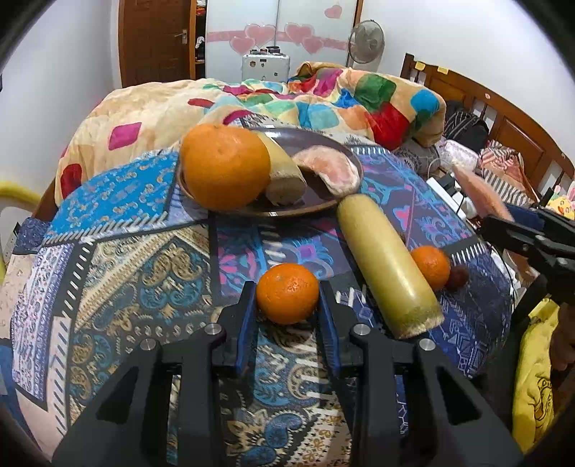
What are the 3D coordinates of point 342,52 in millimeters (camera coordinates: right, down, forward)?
(534, -1764, 1589)

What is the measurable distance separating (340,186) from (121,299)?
7.50 inches

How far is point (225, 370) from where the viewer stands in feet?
0.207

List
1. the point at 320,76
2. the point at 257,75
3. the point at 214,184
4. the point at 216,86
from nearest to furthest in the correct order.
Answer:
1. the point at 214,184
2. the point at 216,86
3. the point at 320,76
4. the point at 257,75

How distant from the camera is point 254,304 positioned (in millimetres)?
103

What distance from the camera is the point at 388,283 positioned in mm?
119

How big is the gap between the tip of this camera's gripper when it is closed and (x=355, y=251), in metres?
0.054

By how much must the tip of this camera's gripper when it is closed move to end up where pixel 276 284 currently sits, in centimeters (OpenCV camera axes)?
(-0.5, -0.9, -2.5)

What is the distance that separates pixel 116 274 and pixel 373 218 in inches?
8.00

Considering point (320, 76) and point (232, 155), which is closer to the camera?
point (232, 155)

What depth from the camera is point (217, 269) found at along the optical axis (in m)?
0.148

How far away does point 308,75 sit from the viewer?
3.042ft

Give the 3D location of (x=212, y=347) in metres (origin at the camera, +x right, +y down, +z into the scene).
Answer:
(-0.027, 0.041, 0.068)

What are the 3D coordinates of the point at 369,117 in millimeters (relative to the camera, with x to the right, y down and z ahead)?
(238, -337, 558)

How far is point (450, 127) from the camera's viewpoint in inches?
31.43

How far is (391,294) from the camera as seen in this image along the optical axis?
115 mm

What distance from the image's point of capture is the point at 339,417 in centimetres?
8.1

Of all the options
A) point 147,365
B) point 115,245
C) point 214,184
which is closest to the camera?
point 147,365

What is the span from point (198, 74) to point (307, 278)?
6.971ft

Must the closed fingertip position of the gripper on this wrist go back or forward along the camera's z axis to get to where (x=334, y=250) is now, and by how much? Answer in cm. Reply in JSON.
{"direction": "forward", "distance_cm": 3.6}

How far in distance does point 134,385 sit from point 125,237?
0.158 meters

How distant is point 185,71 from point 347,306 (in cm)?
267.8

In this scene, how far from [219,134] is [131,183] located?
16.1 cm

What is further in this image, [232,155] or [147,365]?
[232,155]

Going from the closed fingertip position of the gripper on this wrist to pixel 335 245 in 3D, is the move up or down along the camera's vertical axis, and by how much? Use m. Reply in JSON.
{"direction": "up", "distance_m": 0.024}

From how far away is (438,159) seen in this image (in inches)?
26.87
